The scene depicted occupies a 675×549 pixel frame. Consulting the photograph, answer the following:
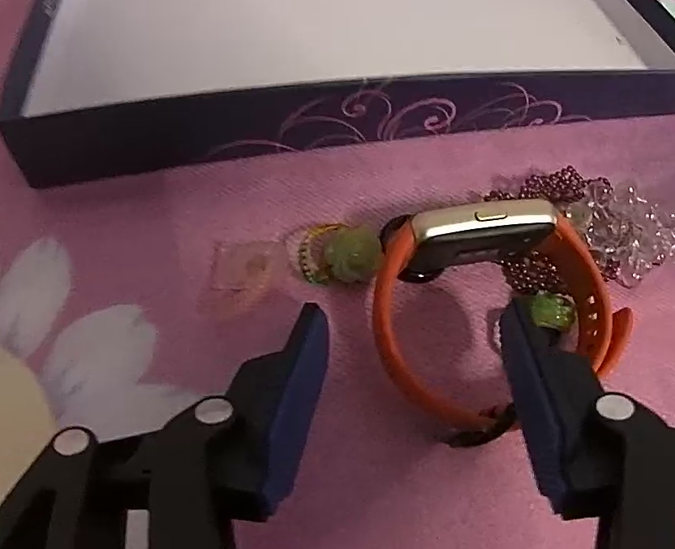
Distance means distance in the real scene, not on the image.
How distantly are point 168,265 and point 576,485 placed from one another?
118mm

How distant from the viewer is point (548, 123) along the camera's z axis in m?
0.180

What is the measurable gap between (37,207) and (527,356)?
151 millimetres

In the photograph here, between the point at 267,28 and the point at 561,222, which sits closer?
the point at 561,222

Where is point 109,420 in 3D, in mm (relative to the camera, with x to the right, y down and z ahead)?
(-61, 40, 119)

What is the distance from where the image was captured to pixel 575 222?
0.477 ft

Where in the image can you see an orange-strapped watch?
[476,264]

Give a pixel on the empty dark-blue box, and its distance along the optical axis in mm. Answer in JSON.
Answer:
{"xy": [330, 125], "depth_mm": 155}

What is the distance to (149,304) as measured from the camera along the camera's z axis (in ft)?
0.445

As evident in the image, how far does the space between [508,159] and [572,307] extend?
6.3 centimetres

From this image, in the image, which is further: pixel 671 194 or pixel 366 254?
pixel 671 194

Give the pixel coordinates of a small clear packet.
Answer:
(241, 271)

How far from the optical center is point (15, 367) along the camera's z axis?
4.76 inches

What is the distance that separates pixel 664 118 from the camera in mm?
195

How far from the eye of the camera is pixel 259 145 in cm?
15.6

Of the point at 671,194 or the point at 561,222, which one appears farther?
the point at 671,194

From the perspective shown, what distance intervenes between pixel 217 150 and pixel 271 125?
20 mm

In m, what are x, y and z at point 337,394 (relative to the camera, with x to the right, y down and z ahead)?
(-0.001, 0.032, 0.130)

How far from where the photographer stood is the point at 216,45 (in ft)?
0.602

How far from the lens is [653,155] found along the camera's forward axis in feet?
0.595
